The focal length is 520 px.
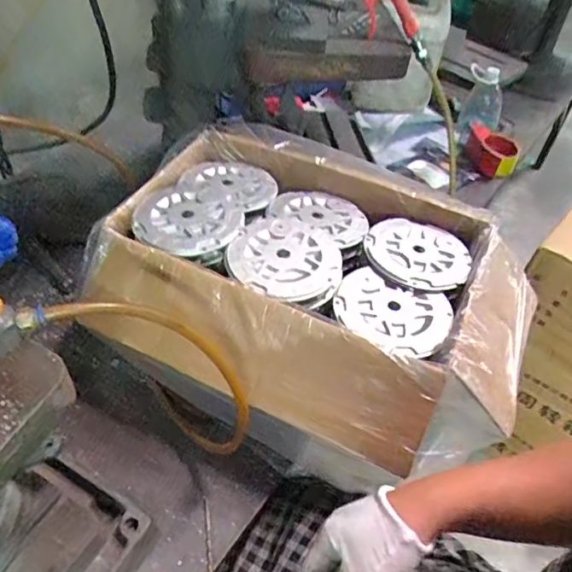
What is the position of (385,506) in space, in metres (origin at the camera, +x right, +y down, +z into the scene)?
(0.083, 0.183, 0.431)

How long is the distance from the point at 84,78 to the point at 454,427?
114.9 centimetres

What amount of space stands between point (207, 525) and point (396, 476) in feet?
0.778

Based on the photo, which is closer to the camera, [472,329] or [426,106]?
[472,329]

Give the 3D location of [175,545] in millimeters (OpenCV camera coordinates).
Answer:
(-128, 301, 601)

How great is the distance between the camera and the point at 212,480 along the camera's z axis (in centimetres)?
65.3

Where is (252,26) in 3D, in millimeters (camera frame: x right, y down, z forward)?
(-53, -404, 810)

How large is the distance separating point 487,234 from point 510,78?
32.67 inches

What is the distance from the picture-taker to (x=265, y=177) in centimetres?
76.1

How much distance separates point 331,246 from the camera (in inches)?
25.73

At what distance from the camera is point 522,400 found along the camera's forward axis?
118.2 centimetres

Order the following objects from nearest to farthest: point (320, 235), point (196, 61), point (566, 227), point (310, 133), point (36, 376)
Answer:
point (36, 376) < point (320, 235) < point (196, 61) < point (566, 227) < point (310, 133)

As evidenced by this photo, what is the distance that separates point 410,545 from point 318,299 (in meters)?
0.286

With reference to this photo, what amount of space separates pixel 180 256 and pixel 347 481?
1.058 ft

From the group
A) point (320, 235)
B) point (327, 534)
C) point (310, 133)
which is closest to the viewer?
point (327, 534)

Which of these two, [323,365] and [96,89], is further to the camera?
[96,89]

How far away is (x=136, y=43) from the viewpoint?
3.911 feet

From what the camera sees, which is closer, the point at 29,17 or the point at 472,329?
the point at 472,329

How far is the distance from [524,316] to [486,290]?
0.284 feet

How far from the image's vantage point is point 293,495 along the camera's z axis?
2.179ft

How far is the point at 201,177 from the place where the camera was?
29.30 inches

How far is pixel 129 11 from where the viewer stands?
1.155 m

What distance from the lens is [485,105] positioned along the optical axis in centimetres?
131.1
